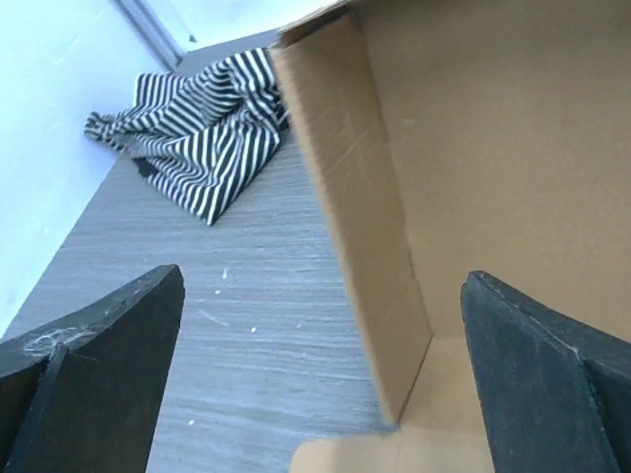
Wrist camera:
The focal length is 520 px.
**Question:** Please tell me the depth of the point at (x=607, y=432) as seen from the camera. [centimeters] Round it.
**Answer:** The point at (x=607, y=432) sits about 7 cm away.

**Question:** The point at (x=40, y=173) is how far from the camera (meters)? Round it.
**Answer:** Roughly 0.61 m.

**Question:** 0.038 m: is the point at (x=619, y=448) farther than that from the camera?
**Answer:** yep

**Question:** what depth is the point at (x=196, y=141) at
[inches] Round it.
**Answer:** It's about 20 in away.

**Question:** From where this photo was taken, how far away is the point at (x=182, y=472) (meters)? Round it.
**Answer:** Somewhere near 0.33 m.

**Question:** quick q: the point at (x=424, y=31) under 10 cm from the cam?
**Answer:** nope

